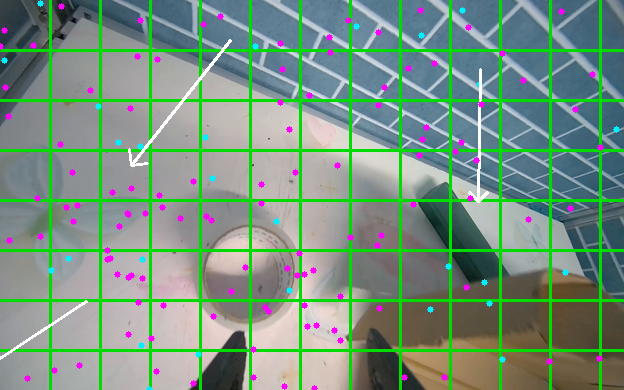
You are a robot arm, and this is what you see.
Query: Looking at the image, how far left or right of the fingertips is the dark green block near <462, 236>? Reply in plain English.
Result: For the dark green block near <462, 236>: 11 inches to the right.
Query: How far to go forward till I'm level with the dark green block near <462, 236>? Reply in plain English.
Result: Close to 10 inches.
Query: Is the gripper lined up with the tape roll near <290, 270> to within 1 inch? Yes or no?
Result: No.
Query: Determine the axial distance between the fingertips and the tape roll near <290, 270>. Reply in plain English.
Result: Approx. 4 inches.
